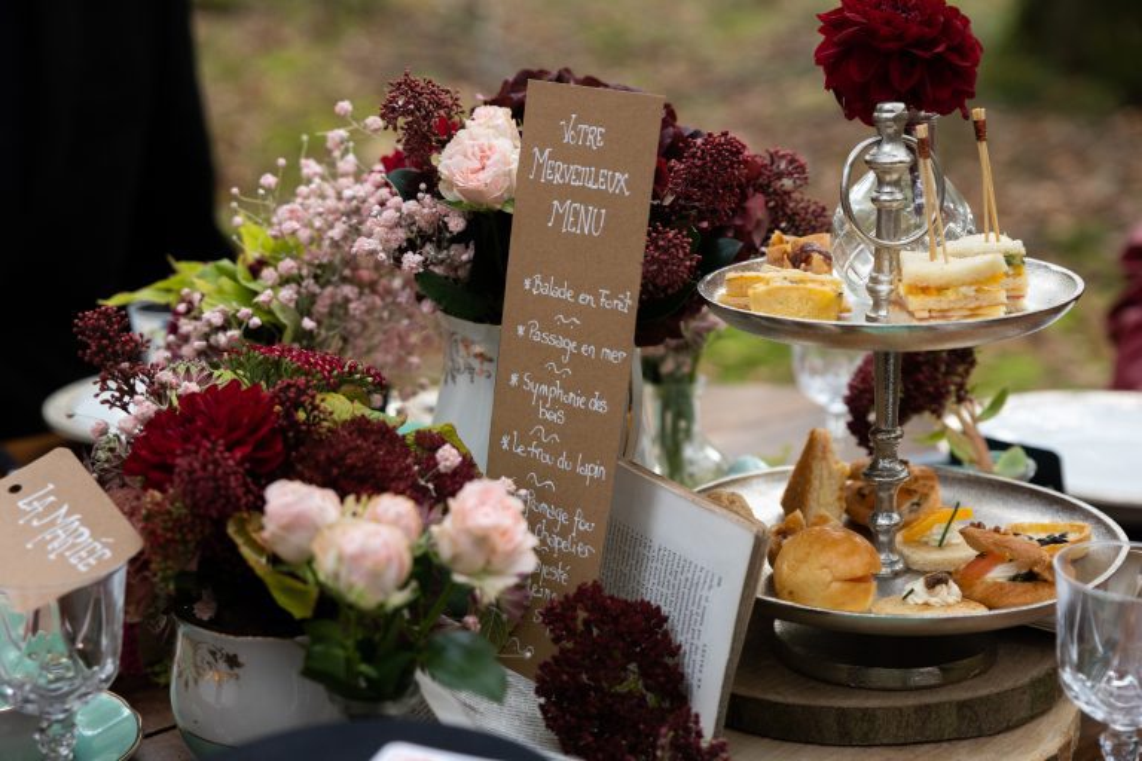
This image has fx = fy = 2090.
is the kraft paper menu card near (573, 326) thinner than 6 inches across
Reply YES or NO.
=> YES.
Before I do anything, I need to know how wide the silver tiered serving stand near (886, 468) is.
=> 8.2 inches.
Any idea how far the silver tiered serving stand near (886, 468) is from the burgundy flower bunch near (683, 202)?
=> 7.3 inches.
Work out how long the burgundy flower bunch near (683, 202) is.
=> 9.8 inches.
